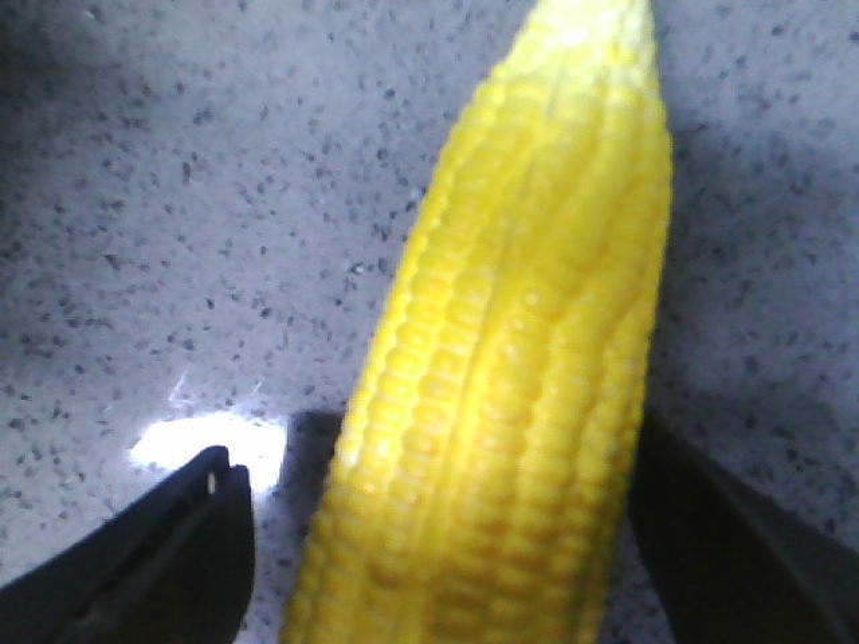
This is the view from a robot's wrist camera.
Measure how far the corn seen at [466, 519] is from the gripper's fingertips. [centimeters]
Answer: about 2.3 cm
